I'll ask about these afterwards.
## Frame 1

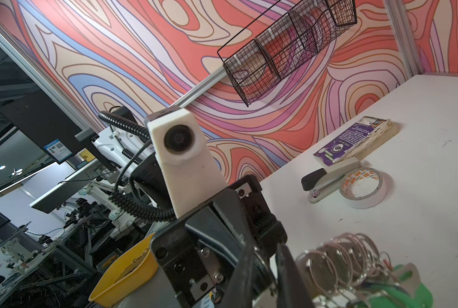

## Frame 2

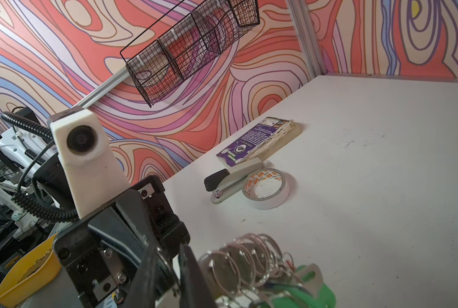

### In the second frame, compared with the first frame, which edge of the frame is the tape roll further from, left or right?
Right

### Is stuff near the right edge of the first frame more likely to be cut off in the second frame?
No

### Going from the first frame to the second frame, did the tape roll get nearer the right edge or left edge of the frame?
Left edge

